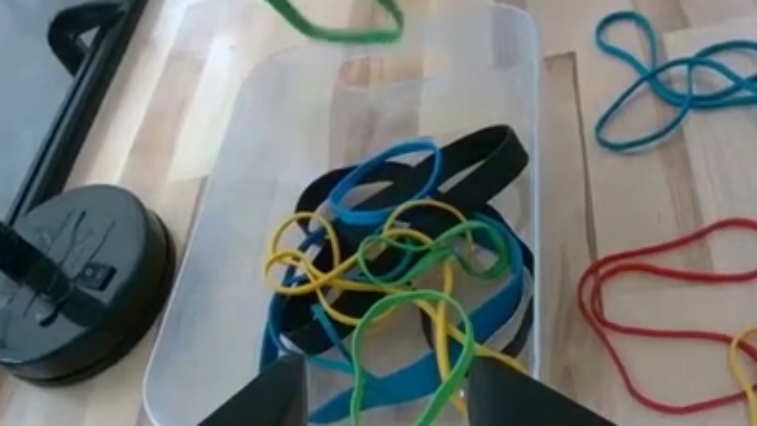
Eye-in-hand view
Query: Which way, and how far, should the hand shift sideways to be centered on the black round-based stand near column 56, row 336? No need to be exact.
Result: Left: 16cm
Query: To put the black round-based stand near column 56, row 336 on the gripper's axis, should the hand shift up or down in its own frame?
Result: Down
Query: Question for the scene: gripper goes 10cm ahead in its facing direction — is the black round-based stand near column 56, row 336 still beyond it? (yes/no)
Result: Yes
